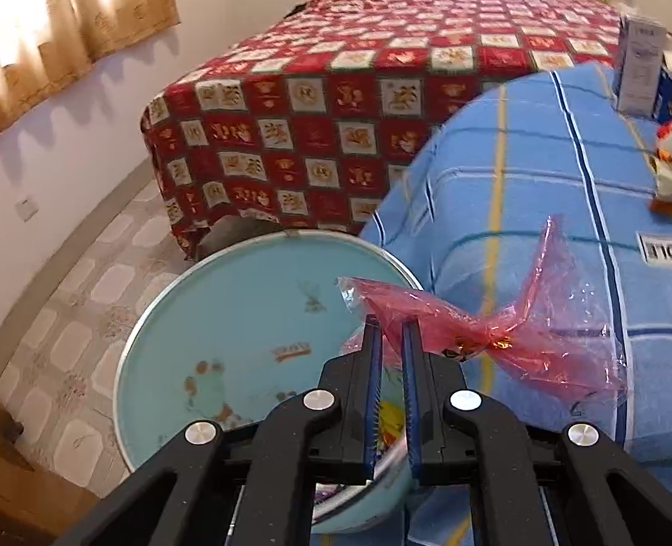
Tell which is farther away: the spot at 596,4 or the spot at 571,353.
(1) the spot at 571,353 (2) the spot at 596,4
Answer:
2
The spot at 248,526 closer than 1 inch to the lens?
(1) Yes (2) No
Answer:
2
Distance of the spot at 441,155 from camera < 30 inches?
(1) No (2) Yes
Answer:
2
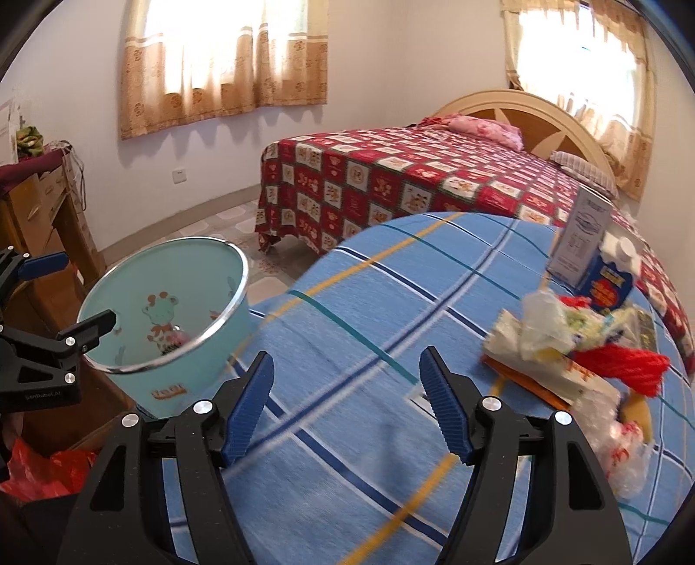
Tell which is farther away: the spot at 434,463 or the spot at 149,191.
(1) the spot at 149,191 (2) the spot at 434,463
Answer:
1
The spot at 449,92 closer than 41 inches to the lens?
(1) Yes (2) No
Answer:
2
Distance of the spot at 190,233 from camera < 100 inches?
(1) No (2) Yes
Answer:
2
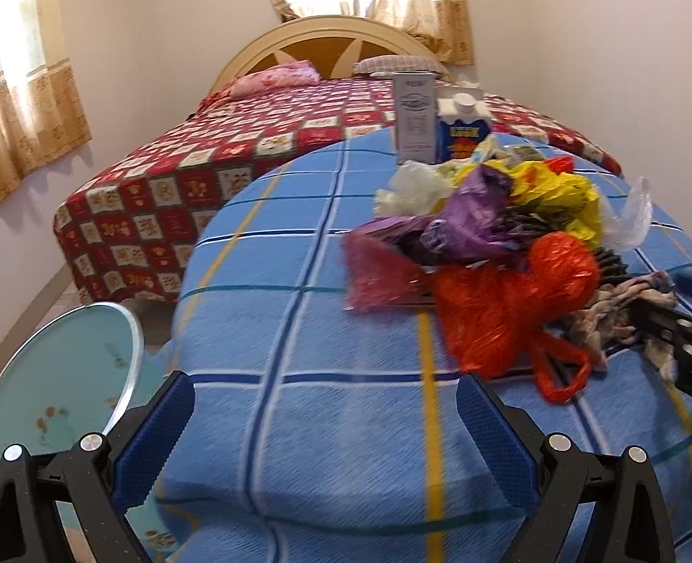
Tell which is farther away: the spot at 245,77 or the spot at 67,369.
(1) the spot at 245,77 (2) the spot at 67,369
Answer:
1
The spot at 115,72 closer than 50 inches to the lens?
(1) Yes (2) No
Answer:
2
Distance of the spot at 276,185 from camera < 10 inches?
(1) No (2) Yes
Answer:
1
